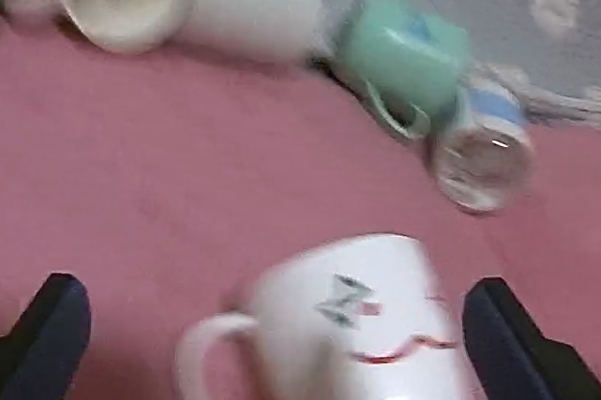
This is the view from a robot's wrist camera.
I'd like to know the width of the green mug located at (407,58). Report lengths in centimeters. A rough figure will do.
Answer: About 10 cm
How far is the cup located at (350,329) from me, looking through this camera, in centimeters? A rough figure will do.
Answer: About 19 cm
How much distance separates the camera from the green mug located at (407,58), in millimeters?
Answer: About 428 mm
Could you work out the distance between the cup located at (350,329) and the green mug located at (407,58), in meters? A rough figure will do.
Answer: About 0.28 m
